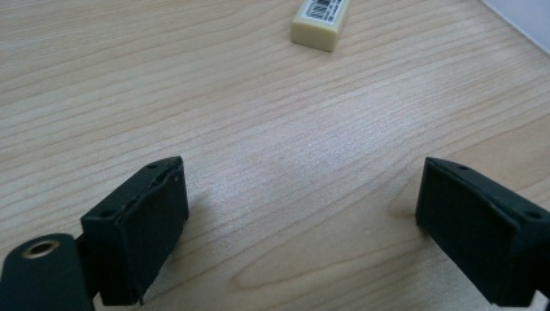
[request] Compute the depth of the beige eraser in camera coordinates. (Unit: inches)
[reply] The camera is separated from the beige eraser by 5.2 in.
